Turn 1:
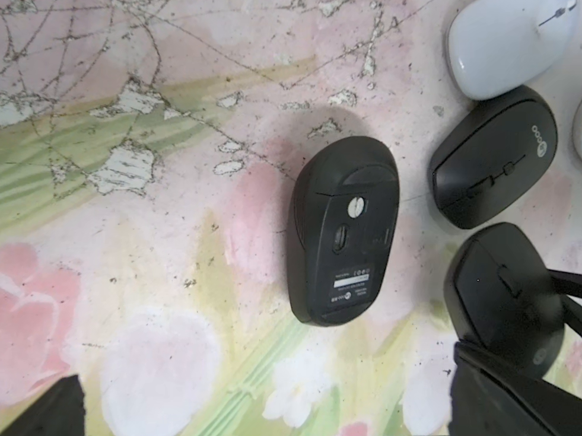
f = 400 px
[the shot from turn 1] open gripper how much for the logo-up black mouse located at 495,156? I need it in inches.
About 2.3 inches.
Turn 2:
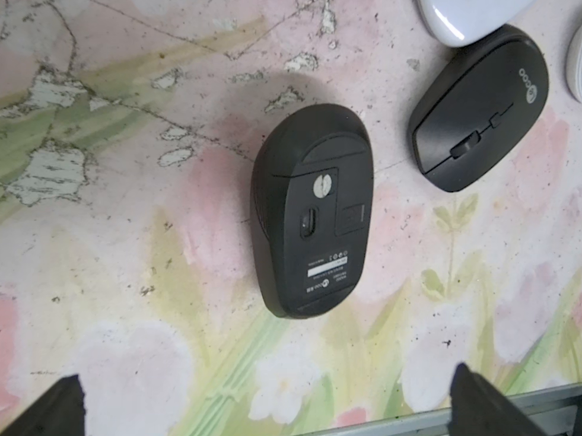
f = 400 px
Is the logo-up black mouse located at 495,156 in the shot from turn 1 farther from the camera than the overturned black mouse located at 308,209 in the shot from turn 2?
Yes.
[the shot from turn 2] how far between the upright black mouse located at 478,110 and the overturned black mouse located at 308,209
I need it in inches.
About 4.3 inches.
